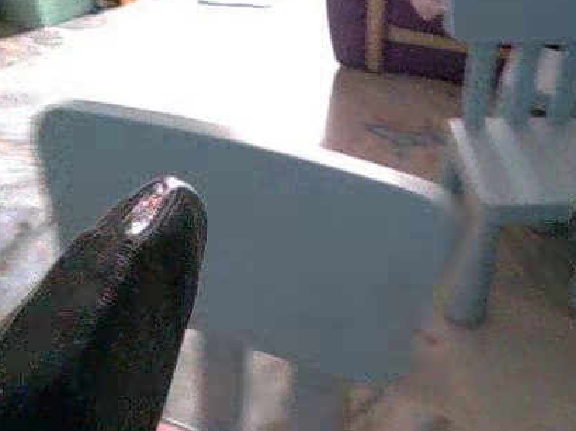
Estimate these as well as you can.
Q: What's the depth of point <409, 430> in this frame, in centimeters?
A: 95.9 cm
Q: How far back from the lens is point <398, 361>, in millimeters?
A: 460 mm
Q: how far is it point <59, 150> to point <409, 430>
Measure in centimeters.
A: 72.3 cm
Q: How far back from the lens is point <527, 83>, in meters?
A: 1.087 m
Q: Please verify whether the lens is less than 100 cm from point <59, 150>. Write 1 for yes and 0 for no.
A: 1
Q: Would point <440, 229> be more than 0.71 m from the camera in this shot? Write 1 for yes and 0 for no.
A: 0
